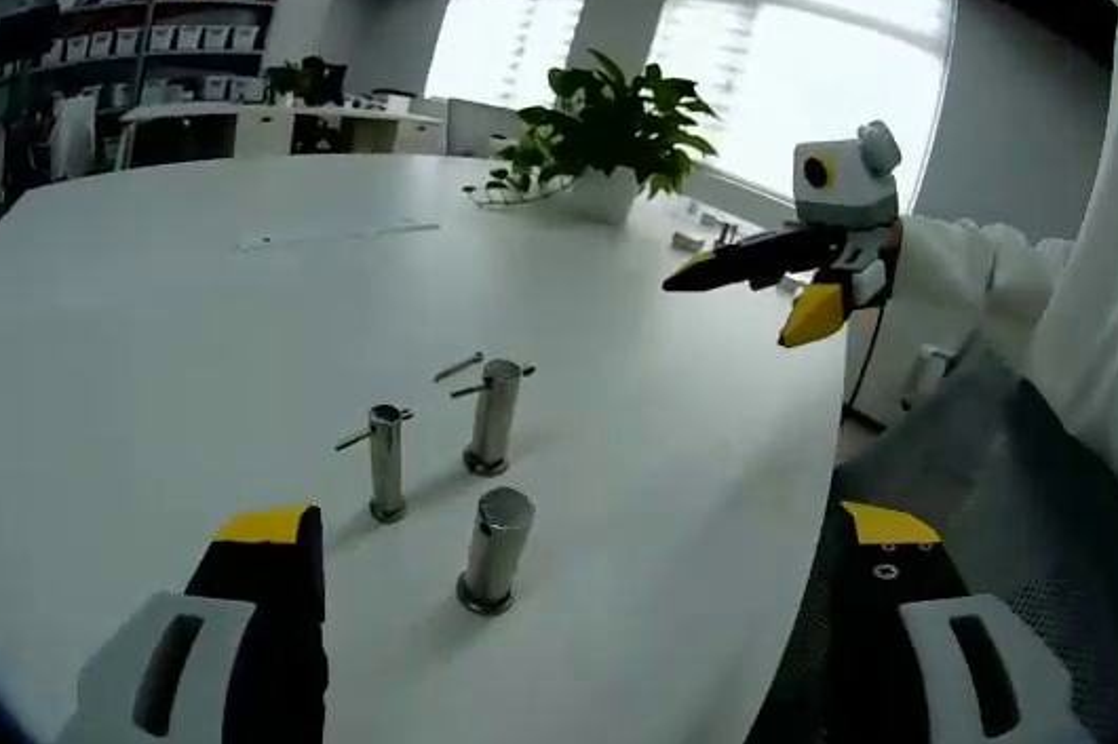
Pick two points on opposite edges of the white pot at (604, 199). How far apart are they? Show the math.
Physical size ≈ 13.4 cm
Opposite edges: (572, 194), (635, 194)
Apparent size = 635 - 572 = 63 px
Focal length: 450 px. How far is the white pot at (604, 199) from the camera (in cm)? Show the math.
Depth = focal length * physical size / apparent size = 450 * 13.4 / 63 = 95.7 cm
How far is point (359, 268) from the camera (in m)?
0.432
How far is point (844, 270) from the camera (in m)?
0.223
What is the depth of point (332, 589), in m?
0.146
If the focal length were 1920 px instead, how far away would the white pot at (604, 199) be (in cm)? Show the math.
Depth = focal length * physical size / apparent size = 1920 * 13.4 / 63 = 408.4 cm
